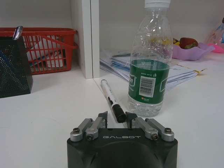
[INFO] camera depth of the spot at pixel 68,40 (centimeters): 36.4
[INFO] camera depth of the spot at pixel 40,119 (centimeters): 21.3
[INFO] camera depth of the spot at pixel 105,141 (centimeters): 11.5
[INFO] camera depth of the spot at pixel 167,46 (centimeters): 17.4
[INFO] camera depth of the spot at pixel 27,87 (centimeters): 27.8
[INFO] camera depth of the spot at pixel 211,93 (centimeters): 30.2
